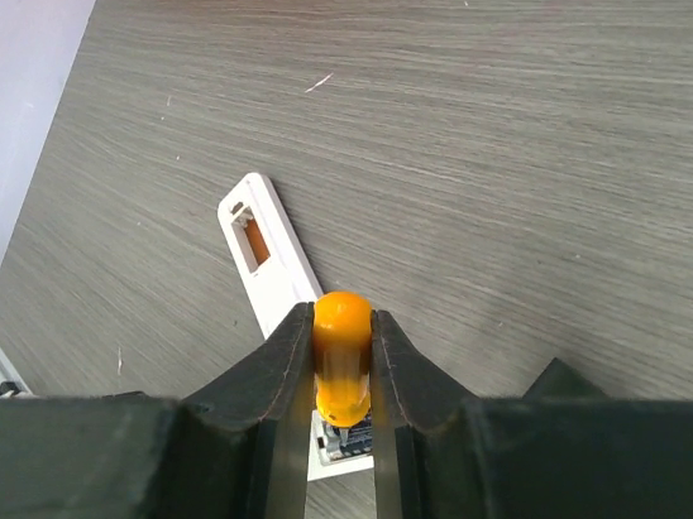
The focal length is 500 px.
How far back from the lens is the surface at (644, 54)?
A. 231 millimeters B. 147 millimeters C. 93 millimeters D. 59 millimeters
A.
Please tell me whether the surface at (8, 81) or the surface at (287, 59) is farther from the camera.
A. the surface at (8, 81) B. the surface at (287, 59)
A.
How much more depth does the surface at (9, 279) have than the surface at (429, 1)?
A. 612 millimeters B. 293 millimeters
B.
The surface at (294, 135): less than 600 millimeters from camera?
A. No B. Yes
B.
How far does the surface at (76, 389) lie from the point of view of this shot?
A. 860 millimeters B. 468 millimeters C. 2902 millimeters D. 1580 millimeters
B.
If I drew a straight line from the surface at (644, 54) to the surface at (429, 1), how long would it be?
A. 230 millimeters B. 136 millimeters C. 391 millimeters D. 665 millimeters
B.
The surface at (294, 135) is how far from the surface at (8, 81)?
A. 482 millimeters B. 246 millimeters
A.
